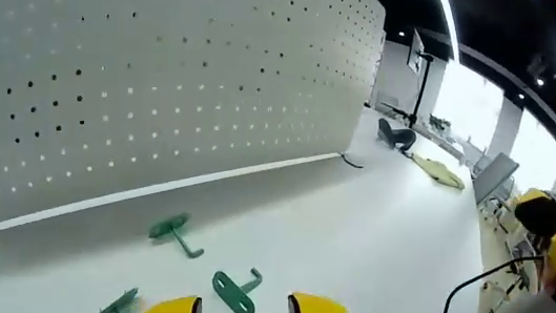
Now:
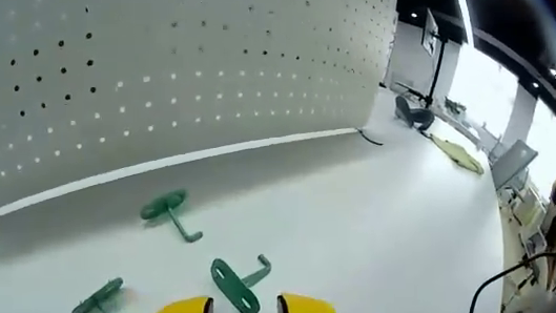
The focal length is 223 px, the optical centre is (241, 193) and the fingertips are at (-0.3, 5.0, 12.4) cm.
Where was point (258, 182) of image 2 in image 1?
[251, 205]
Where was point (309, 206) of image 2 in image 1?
[295, 226]
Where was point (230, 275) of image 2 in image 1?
[230, 284]
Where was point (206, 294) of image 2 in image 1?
[196, 295]
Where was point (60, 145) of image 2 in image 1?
[71, 166]
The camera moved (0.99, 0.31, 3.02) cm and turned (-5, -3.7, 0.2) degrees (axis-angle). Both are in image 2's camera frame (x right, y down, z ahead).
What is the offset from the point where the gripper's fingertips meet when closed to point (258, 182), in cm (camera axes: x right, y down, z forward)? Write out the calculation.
In image 1: (251, 205)
Lens distortion: small
Without the rotation = (251, 205) rotated by (5, 3.7, -0.2) degrees = (265, 185)
Parallax in x = 265 - 258 = 7 px, too small to triangulate
Depth by eye: about 23.5 cm
Right of the camera = (x - centre x) * depth / focal length = (258 - 241) * 23.5 / 223 = 1.8 cm
Down from the camera = (y - centre y) * depth / focal length = (182 - 193) * 23.5 / 223 = -1.2 cm
Offset = (right, down, depth) - fingertips = (1.8, -1.2, 23.5) - (-0.3, 5.0, 12.4) = (2.1, -6.2, 11.1) cm
Between the fingers? no
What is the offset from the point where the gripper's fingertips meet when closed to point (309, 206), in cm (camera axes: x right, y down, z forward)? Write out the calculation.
In image 1: (295, 226)
Lens distortion: small
Without the rotation = (295, 226) rotated by (5, 3.7, -0.2) degrees = (310, 207)
Parallax in x = 310 - 309 = 1 px, too small to triangulate
Depth by eye: about 21.4 cm
Right of the camera: about 6.8 cm
Down from the camera: about 1.3 cm
Offset = (right, down, depth) - fingertips = (6.8, 1.3, 21.4) - (-0.3, 5.0, 12.4) = (7.1, -3.7, 9.0) cm
Between the fingers? no
